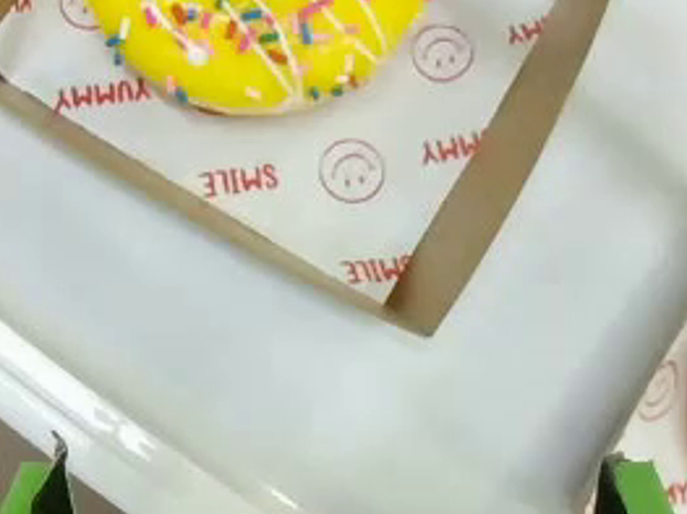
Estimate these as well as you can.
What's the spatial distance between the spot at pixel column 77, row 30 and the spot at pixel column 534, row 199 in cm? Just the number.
13

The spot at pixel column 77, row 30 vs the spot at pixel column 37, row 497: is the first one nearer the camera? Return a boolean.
false

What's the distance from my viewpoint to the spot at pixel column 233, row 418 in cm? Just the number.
24

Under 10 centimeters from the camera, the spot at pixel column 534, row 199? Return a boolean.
false

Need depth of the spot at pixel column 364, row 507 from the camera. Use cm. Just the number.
24

